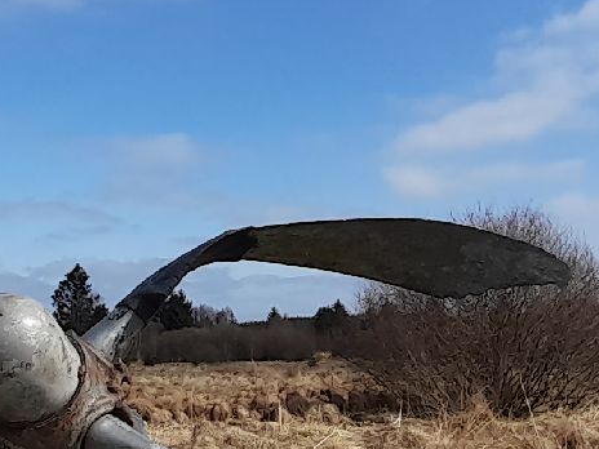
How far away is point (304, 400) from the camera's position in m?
15.6

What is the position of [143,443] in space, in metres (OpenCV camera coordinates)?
(-0.52, 0.72, 3.41)

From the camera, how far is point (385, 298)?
15.4 meters

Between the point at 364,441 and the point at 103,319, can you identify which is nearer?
the point at 103,319

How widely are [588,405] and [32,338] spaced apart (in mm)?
11683

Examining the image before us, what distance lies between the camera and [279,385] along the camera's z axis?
71.1 feet

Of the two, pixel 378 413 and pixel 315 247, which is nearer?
pixel 315 247

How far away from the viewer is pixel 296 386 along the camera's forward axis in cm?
2033

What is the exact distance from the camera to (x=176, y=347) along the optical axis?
42.0 m

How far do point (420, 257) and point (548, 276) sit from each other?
0.49 m

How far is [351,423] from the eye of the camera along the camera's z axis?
42.7 ft

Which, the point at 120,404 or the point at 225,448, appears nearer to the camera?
the point at 120,404

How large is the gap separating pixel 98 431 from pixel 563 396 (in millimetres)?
11204

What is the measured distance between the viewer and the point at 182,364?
39.8 metres

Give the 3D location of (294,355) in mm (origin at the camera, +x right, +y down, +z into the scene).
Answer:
(-289, 4801, 38508)

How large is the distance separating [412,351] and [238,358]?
27353 mm

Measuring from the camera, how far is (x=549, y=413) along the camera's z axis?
1326 centimetres

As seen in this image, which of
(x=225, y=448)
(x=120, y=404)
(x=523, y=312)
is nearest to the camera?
(x=120, y=404)

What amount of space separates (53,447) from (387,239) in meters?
1.50

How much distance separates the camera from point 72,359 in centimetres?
345

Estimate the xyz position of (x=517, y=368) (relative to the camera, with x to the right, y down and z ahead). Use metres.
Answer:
(2.66, 1.81, 13.51)

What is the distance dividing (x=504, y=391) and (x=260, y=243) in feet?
32.6

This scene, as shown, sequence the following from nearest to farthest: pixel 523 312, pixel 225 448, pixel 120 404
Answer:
pixel 120 404, pixel 225 448, pixel 523 312
